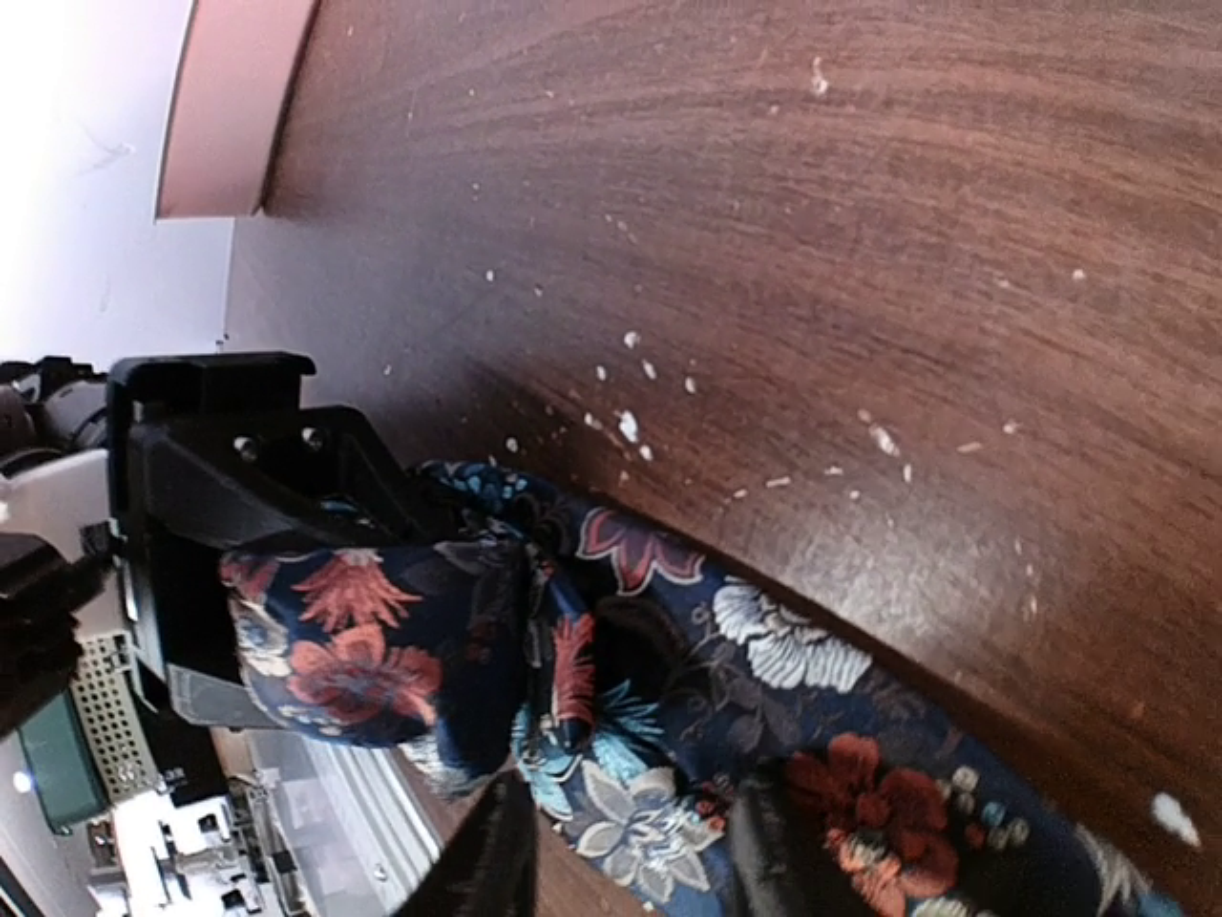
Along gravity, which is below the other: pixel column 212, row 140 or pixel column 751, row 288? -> Pixel column 751, row 288 is lower.
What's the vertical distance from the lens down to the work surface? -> The camera is at 3.0 inches.
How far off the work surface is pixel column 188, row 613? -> Its height is 2.8 inches.
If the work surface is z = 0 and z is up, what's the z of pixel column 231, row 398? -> Its height is 2.1 inches.
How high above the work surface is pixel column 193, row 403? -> Its height is 2.6 inches.
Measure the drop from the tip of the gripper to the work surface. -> I'd estimate 0.7 inches.
